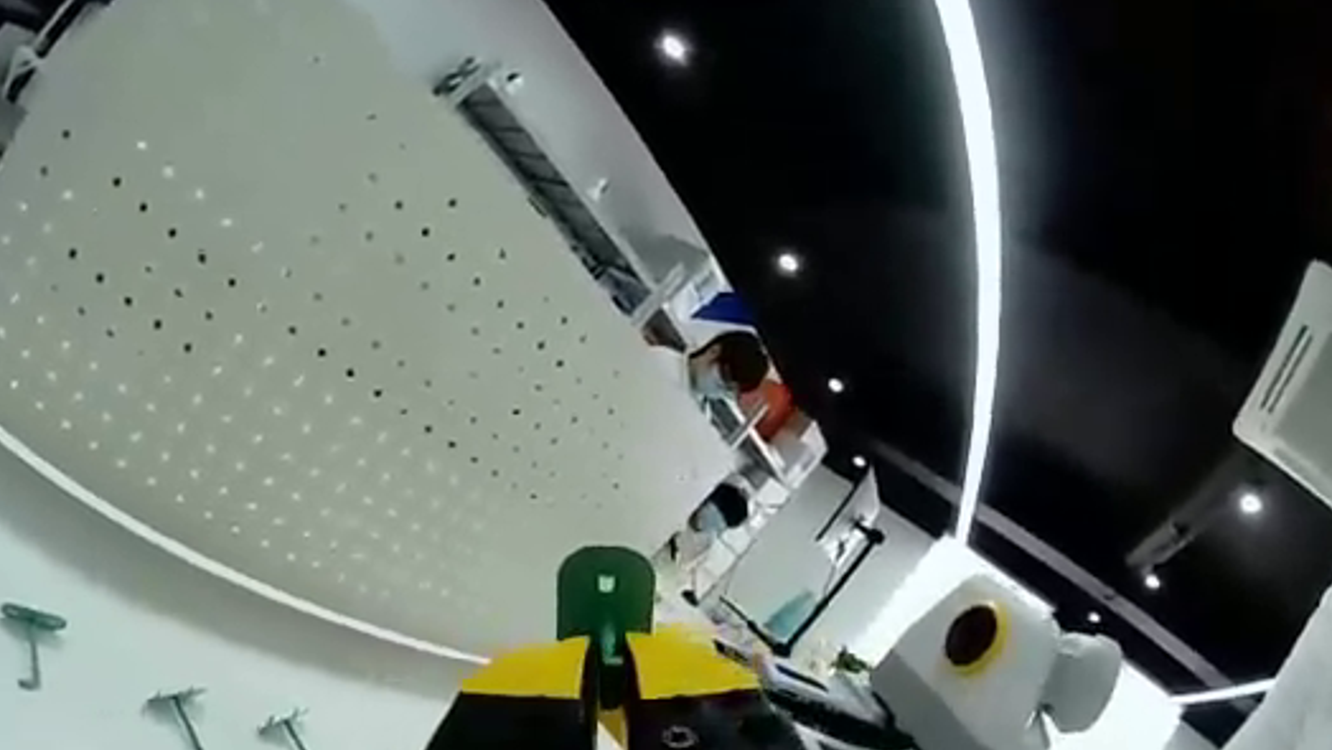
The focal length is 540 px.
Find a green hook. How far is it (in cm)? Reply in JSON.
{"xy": [603, 596], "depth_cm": 12.6}
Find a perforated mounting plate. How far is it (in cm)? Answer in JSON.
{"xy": [280, 349], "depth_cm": 30.0}
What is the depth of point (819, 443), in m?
5.205
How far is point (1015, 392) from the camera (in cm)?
283.0
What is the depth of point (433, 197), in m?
0.316
